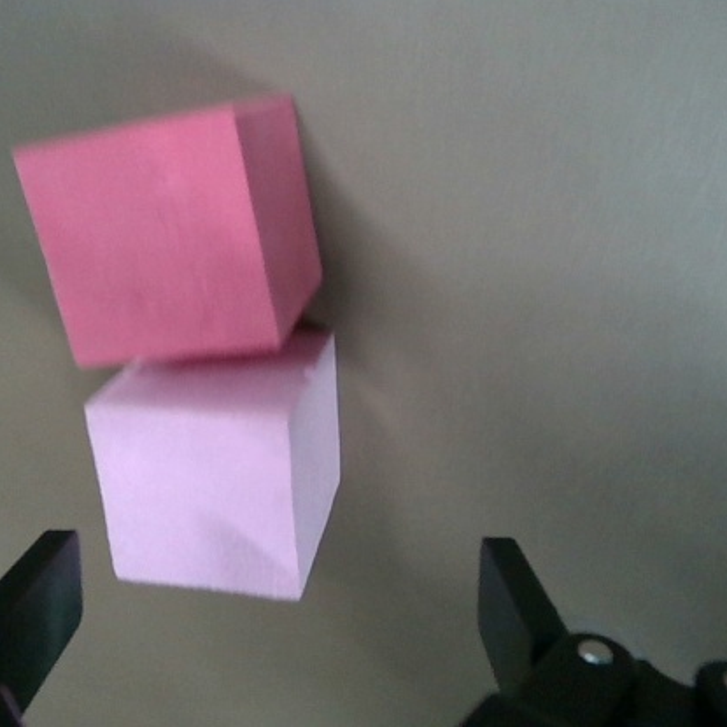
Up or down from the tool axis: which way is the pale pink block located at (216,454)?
up
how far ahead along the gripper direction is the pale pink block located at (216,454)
0.021m
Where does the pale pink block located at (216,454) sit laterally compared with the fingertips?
left 0.019m
